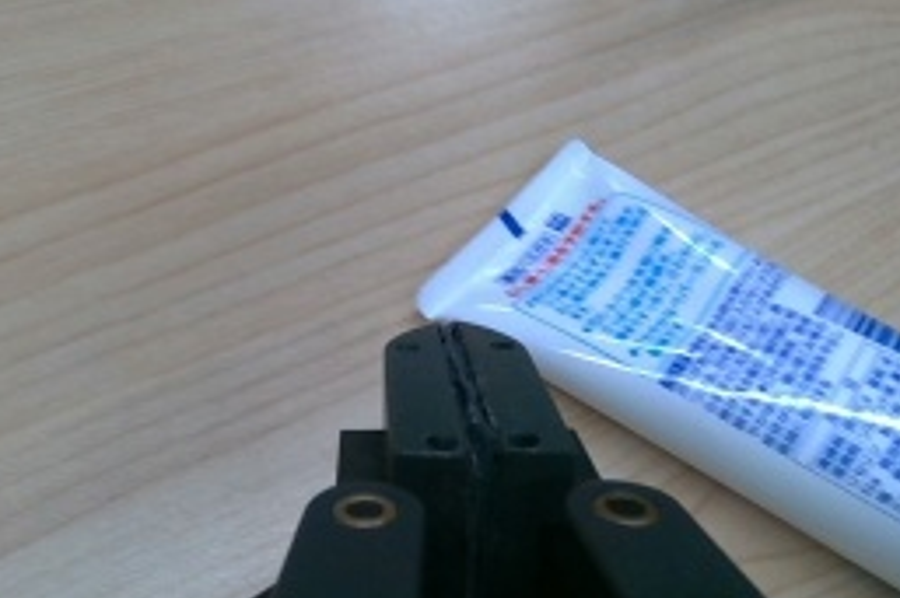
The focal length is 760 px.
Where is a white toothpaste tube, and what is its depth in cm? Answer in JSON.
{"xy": [870, 438], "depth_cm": 13.6}
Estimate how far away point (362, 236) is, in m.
0.178
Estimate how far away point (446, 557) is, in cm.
8.0
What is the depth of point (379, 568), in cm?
6.5
